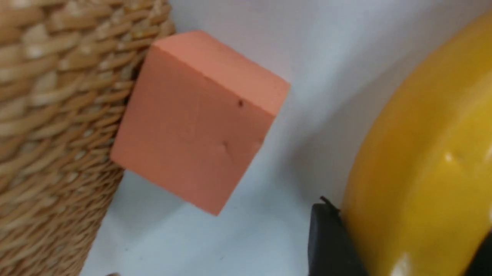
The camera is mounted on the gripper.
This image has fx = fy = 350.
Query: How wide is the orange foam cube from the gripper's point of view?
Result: The orange foam cube has a width of 1.3 in.
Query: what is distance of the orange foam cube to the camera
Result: From the lens, the orange foam cube is about 3.2 in away.
